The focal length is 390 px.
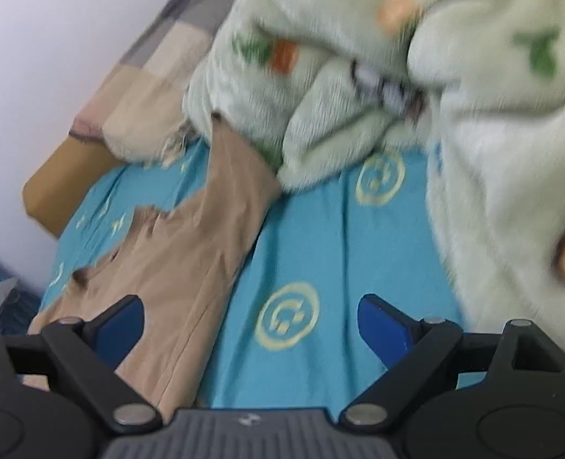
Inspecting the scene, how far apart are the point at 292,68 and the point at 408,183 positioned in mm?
184

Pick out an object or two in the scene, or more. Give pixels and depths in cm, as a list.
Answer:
- wooden headboard [58,179]: 108.3 cm
- checked pillow [160,51]: 95.8 cm
- tan shirt [186,249]: 53.6 cm
- blue sheet [330,249]: 42.4 cm
- crumpled light green fleece blanket [511,51]: 20.0 cm

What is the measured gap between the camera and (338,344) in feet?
1.140

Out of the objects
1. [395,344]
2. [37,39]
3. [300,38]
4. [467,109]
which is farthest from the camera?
[37,39]

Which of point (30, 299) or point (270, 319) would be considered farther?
point (30, 299)

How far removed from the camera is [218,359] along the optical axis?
1.322 ft

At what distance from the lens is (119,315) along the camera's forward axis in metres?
0.113

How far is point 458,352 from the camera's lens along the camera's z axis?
3.28 inches

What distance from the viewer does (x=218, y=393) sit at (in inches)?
14.20

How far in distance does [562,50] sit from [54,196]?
4.182ft

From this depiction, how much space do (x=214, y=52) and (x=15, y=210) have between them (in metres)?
1.123

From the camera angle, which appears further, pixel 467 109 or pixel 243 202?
pixel 243 202

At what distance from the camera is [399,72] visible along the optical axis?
0.327m

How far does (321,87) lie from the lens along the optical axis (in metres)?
0.419

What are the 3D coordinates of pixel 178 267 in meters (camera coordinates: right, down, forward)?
(-0.142, 0.053, 0.529)

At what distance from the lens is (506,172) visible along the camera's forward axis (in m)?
0.195

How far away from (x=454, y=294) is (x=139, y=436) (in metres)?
0.289

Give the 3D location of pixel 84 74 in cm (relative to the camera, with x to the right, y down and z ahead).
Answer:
(-62.8, -48.9, 108.2)
